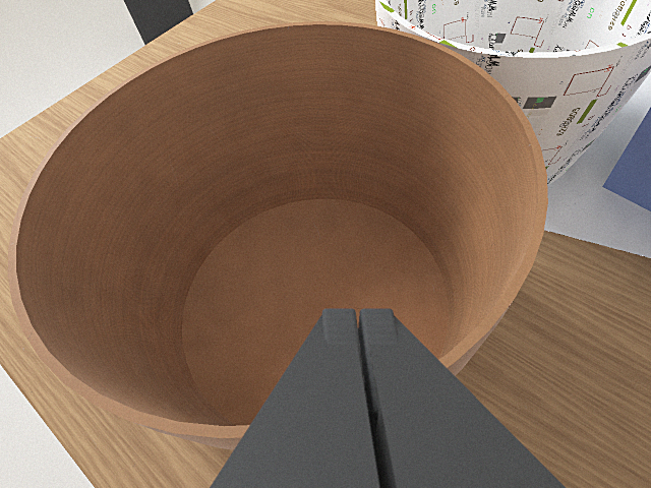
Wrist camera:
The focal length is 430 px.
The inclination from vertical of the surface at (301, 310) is 90°.
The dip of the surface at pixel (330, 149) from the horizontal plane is 80°.
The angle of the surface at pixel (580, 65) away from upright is 3°.
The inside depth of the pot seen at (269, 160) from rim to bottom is 118mm.
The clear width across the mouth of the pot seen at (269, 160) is 194mm.
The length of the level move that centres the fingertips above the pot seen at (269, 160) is 90mm.
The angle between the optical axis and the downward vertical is 35°.
